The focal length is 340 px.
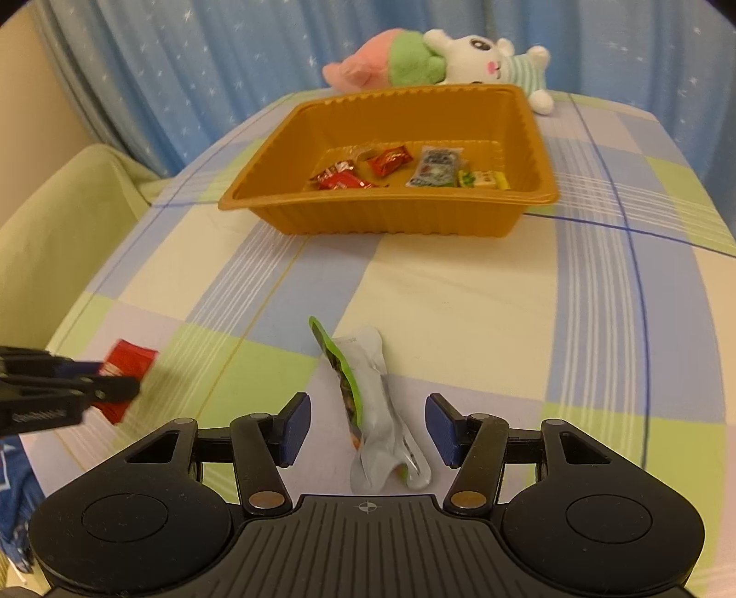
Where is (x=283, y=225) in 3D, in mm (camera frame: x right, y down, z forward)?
(-77, -86, 303)

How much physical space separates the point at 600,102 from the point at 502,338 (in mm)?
549

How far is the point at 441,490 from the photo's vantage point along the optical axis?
0.543 ft

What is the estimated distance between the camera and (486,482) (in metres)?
0.062

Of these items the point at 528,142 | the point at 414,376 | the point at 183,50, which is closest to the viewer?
the point at 414,376

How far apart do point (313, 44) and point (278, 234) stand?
60.4cm

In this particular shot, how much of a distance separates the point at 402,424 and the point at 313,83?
31.85 inches

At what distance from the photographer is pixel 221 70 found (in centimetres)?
70.3

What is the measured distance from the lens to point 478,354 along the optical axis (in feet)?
0.686

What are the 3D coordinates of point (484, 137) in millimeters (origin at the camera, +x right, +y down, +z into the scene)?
(134, -207, 341)

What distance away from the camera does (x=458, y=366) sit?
0.682 feet

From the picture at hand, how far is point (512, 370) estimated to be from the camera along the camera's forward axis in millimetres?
197

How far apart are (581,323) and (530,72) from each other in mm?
404

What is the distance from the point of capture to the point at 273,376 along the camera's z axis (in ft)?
0.762

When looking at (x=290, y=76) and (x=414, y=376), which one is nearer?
(x=414, y=376)

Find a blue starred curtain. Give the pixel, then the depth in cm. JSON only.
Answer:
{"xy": [206, 68], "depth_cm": 69.1}

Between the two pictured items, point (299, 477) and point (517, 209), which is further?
point (517, 209)

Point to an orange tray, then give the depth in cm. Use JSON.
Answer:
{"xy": [368, 215], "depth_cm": 26.6}

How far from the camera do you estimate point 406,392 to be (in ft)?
0.673
